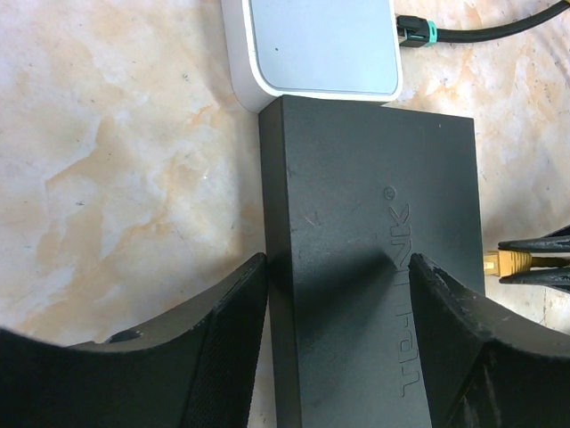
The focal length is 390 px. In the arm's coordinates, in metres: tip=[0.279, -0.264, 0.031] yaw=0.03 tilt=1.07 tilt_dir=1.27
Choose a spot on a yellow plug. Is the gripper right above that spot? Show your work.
Yellow plug: pixel (505, 263)
Spot straight below the gripper: (340, 264)
Offset right in the image ≈ 0.096 m
Offset up in the image ≈ 0.000 m
Image right, in the arm's axes = (cos(yaw), sin(yaw)) = (cos(0.03), sin(0.03)) = (1.000, 0.030)
Image up, in the arm's axes = (-sin(yaw), cos(yaw)) = (-0.030, 1.000)
Move = offset right × image right + offset up × image up = 0.096 × (1.000, 0.030) + 0.000 × (-0.030, 1.000) = (0.096, 0.003) m
Goal = tip + move = (0.279, -0.264) + (0.096, 0.003) = (0.375, -0.261) m
Length of the move = √(0.096² + 0.003²) = 0.096 m
Lined up (within 0.02 m)? 0.096 ≥ 0.02, so no
